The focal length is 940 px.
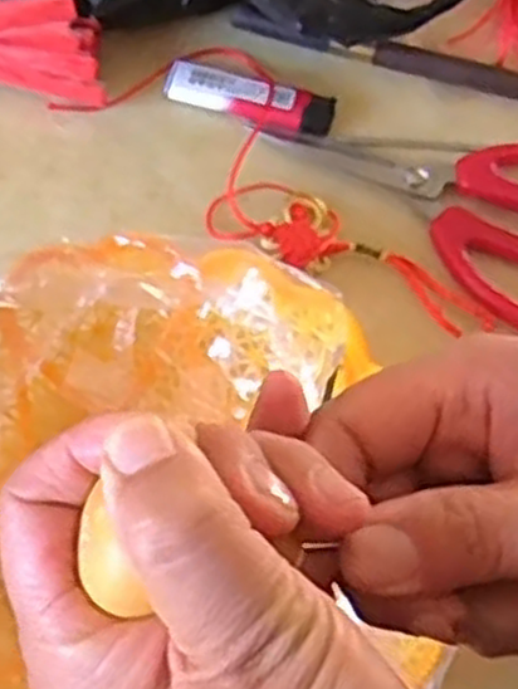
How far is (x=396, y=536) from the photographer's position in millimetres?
219

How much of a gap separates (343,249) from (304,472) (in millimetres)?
227

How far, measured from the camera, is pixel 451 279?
427 mm

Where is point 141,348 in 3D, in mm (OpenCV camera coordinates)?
(-47, 2, 375)

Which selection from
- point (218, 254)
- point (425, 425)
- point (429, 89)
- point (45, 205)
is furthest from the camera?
point (429, 89)

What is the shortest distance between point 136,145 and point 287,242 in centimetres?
8.9

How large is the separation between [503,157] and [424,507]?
0.897 feet

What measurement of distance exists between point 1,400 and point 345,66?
0.806 ft

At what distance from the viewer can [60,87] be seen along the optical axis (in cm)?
43.3

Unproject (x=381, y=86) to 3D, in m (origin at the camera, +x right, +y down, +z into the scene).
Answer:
(0.060, -0.129, 0.481)

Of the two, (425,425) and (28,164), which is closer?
(425,425)

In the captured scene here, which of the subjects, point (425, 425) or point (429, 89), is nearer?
point (425, 425)

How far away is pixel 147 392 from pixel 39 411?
4.4 centimetres

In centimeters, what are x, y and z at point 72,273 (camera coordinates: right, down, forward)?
(-7.1, -2.7, 35.2)

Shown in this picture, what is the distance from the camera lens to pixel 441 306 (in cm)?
42.4

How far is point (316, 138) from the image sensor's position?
44.8cm

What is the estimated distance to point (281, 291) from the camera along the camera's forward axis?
0.36 m

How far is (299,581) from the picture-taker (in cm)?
18.8

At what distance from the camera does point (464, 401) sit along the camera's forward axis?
0.23 m

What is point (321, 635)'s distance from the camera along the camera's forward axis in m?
0.18

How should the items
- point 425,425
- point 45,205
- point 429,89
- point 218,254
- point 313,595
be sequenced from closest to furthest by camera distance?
1. point 313,595
2. point 425,425
3. point 218,254
4. point 45,205
5. point 429,89

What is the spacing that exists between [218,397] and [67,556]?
18.0 cm
